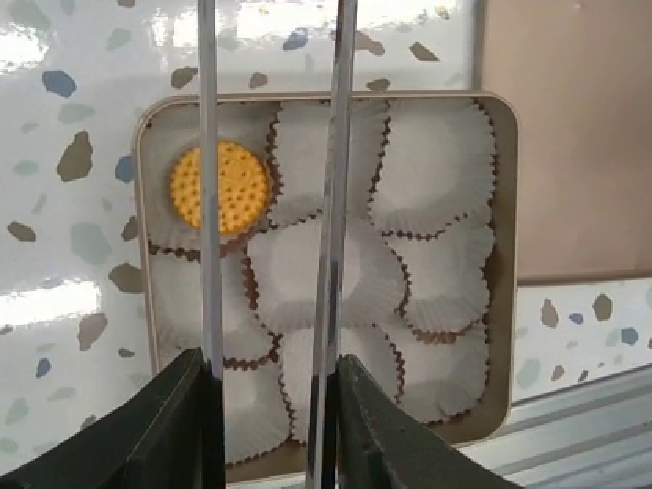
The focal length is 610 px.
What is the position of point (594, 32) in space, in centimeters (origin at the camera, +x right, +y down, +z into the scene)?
(15.9, -12.5, 36.8)

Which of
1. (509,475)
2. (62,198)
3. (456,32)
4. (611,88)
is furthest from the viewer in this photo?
(509,475)

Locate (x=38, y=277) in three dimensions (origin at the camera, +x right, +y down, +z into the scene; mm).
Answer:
(-146, 17, 303)

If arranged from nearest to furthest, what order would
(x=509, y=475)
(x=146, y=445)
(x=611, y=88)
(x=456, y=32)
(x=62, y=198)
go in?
(x=146, y=445), (x=62, y=198), (x=456, y=32), (x=611, y=88), (x=509, y=475)

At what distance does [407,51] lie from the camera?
33.9 cm

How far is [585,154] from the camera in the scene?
1.250 ft

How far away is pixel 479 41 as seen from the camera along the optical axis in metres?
0.346

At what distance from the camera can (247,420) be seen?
31.6 cm

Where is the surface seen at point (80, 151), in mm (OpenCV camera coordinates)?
(-121, -46, 299)

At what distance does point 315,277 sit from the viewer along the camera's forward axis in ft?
1.053

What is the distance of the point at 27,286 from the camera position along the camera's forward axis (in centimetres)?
30.2

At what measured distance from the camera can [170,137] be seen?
0.305m

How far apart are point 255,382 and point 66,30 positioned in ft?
0.643

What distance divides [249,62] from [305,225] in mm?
89

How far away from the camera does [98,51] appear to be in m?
0.294

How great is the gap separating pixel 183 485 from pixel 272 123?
24.4cm

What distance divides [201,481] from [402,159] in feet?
0.770

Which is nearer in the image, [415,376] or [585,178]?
[415,376]

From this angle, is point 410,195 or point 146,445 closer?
point 146,445

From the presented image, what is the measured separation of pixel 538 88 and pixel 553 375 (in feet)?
0.602

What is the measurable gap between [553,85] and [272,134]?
17.4 centimetres

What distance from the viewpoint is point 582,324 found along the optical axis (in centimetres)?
40.4

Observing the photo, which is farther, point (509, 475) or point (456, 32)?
point (509, 475)
